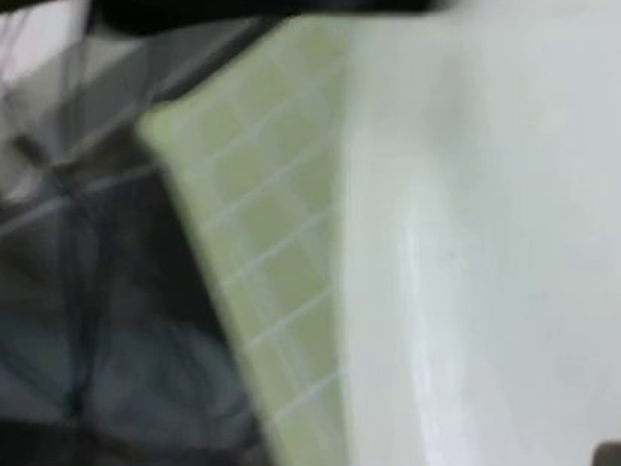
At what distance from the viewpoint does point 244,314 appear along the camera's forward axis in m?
0.49

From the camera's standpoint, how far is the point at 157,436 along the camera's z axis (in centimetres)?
141.9

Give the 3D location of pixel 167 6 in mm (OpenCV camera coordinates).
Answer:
(-29, -47, 192)

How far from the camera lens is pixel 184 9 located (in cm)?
19.1

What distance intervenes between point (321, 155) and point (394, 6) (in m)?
0.34

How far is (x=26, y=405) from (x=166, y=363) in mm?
296

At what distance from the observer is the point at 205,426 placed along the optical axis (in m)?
1.38

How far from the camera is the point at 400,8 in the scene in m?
0.17

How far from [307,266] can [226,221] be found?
2.69 inches

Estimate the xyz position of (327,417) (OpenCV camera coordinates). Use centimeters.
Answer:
(0.8, 8.9, 43.9)

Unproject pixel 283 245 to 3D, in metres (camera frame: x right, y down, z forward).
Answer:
(-0.015, 0.007, 0.499)

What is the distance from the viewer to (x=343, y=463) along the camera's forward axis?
425 millimetres

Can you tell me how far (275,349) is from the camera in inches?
18.48

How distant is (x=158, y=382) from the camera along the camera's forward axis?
1.46 metres

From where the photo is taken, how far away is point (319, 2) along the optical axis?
17.6 centimetres
